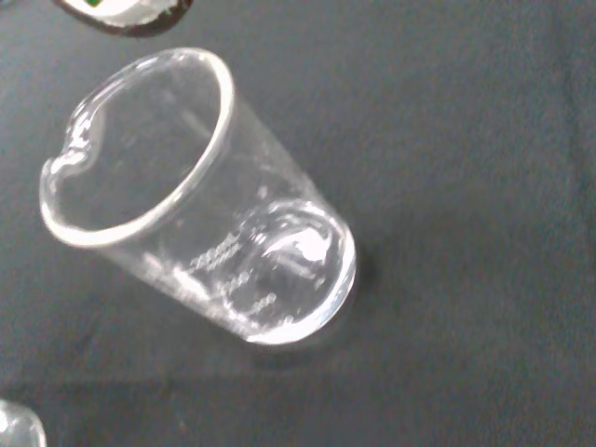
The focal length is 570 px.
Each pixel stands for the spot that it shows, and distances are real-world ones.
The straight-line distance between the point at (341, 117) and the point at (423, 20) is 62 mm.
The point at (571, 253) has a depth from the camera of 190 mm.
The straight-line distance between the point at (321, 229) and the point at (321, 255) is 10 mm.
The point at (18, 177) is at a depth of 367 mm.
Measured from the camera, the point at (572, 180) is 202 mm away.
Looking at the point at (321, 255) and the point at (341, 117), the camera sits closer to the point at (321, 255).
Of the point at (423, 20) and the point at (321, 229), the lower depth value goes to the point at (321, 229).
